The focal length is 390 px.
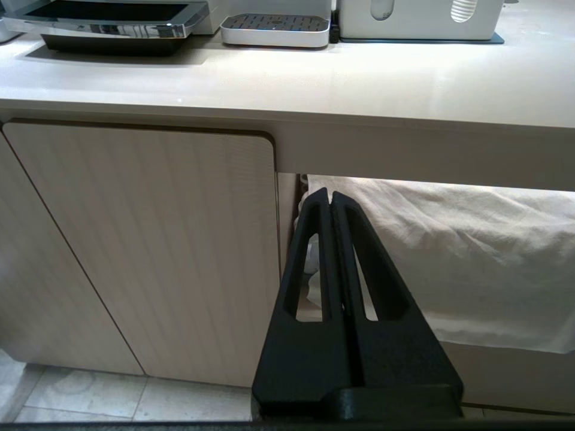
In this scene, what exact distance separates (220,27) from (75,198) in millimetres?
410

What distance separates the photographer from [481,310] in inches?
32.73

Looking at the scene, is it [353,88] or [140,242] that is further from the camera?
[140,242]

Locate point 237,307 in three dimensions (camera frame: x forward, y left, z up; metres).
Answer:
(0.839, 0.107, -0.196)

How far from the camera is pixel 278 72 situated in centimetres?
60.7

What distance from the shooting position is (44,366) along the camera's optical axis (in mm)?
1235

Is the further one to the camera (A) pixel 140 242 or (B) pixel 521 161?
(A) pixel 140 242

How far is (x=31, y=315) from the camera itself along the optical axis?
983 millimetres

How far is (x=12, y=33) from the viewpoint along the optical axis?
71.7cm

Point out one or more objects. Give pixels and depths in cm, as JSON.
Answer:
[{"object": "white cloth", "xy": [487, 258], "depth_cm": 79.6}, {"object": "cabinet door", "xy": [140, 239], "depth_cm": 71.5}]

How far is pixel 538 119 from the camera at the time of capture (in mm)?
490

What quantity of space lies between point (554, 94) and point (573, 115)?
0.061m

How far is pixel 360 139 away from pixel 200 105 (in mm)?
217

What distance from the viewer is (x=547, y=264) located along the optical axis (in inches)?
30.64

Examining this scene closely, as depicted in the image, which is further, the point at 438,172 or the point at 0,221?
the point at 0,221

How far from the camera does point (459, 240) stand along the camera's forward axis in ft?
2.632

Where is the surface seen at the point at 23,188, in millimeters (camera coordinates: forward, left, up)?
(654, 437, 45)

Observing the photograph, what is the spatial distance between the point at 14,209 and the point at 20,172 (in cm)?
10.6
